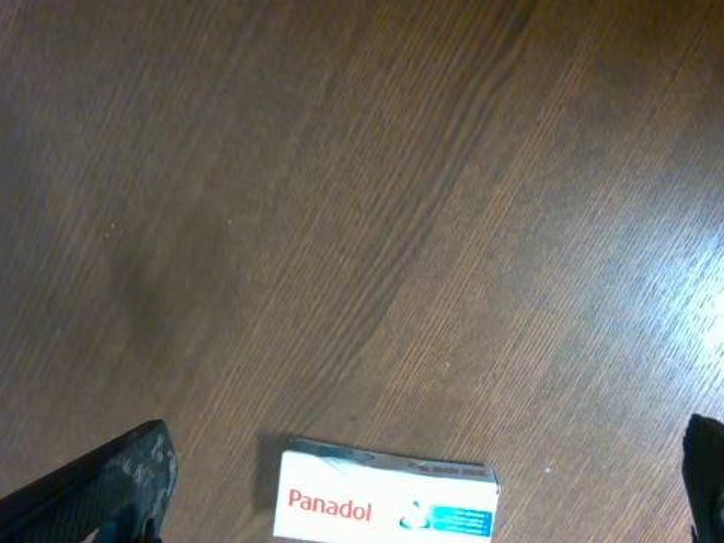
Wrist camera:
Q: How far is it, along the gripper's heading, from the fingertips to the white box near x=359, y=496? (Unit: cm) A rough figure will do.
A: 12 centimetres or so.
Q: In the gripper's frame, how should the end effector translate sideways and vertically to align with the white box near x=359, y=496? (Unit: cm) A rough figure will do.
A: The gripper should go 3 centimetres left and 15 centimetres down.
